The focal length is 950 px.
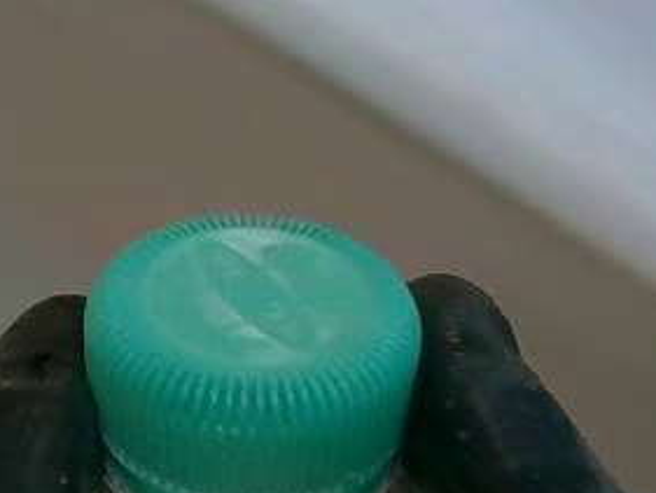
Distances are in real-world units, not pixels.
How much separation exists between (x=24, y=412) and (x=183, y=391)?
1.3 centimetres

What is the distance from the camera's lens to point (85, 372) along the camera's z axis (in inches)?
3.06

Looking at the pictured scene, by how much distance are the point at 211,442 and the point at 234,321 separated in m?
0.011

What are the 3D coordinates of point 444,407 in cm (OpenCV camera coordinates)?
(0.9, 1.3, 7.6)

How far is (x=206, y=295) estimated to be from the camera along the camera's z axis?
0.081 metres

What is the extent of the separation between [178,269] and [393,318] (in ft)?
0.064

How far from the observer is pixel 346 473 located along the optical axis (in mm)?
79

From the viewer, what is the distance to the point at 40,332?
0.273ft

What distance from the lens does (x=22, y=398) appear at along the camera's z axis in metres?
0.069

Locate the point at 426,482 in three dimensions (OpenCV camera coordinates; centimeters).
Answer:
(0.8, 1.9, 7.7)

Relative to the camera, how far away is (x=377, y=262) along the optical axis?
9.0 cm

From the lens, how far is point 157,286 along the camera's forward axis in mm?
82

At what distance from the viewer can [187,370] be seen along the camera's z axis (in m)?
0.074

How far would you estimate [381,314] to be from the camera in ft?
0.272

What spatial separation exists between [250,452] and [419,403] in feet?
0.050

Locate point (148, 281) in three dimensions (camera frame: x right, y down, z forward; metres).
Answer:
(-0.016, 0.003, 0.083)
